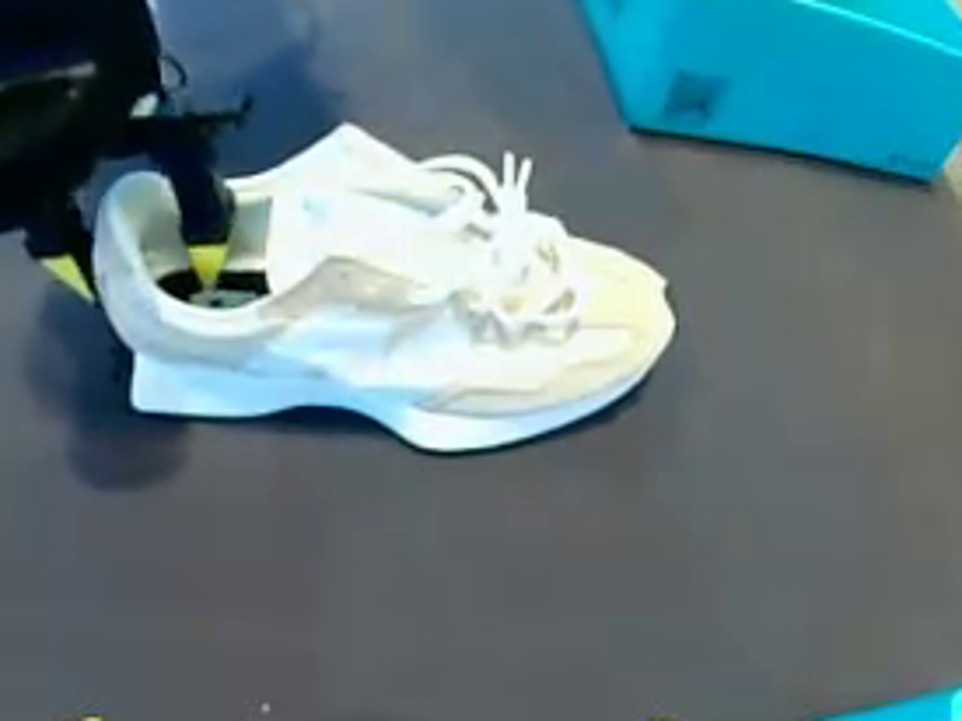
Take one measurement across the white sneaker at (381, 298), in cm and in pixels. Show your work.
Actual span ≈ 12.7 cm
Endpoints: (365, 418), (401, 154)
Apparent span = √((401 - 365)² + (418 - 154)²) = 266 px
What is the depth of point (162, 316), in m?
0.30
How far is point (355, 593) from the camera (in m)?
0.34
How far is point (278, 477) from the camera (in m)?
0.37
